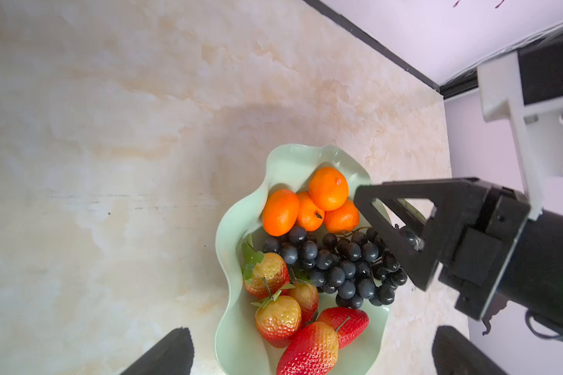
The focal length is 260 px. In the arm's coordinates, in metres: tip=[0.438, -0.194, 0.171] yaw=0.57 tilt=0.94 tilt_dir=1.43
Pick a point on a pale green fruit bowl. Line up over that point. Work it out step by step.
Pale green fruit bowl: at (242, 352)
Where the gripper would land: (177, 294)
Error right in the picture: about 0.035 m
Error up in the picture: about -0.038 m
Picture right, in the arm's axes = (cos(yaw), sin(yaw)) = (cos(0.57), sin(0.57)) = (0.842, 0.540)
Picture up, in the arm's axes = (-sin(yaw), cos(yaw)) = (-0.540, 0.842)
Move = error right * picture right + error up * picture up = 0.035 * (0.842, 0.540) + (-0.038) * (-0.540, 0.842) = (0.050, -0.013) m
Target = tip + move = (0.438, -0.194) + (0.050, -0.013) = (0.488, -0.207) m
Distance to move = sqrt(0.050^2 + (-0.013)^2) = 0.052 m
Lined up before the move (within 0.02 m)? 0.052 >= 0.02, so no
